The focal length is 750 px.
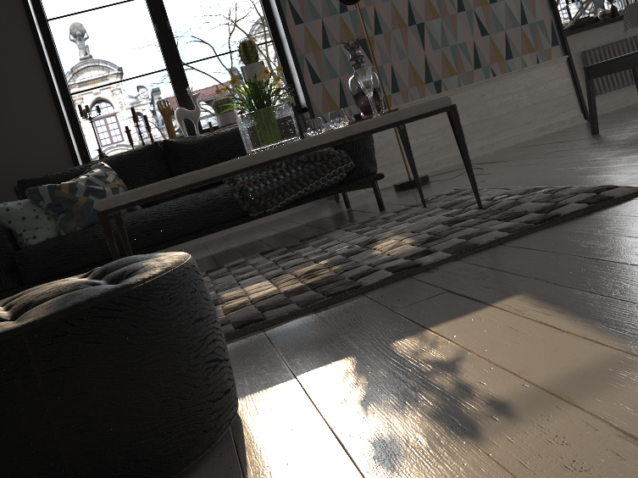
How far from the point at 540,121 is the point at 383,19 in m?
1.60

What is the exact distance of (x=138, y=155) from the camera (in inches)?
180

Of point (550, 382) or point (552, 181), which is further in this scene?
point (552, 181)

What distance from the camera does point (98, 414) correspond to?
117cm

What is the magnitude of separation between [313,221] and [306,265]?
6.20 ft

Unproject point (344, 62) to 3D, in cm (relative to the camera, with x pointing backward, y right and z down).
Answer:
(-590, 20, -141)

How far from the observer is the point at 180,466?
1.26 m

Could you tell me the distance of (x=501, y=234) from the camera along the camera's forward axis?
2399 millimetres

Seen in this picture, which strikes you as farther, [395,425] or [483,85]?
[483,85]

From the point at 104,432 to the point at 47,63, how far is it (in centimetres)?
484

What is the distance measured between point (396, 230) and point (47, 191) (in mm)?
2045

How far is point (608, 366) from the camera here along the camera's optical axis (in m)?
1.18

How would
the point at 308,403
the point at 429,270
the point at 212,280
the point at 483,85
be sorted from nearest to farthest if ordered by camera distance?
the point at 308,403
the point at 429,270
the point at 212,280
the point at 483,85

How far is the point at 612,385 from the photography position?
3.65 feet

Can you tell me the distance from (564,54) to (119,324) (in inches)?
231

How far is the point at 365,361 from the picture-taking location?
1.60 m

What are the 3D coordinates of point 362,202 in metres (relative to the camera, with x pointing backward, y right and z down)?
(-5.19, 0.30, -0.25)

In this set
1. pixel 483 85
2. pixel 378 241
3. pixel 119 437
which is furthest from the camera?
pixel 483 85

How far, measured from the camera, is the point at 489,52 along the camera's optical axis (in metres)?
6.13

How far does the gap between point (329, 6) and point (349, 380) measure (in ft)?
15.9

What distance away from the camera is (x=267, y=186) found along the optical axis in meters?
4.08

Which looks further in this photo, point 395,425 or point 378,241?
point 378,241

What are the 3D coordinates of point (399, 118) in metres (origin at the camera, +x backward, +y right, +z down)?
(-2.96, 0.32, -0.48)
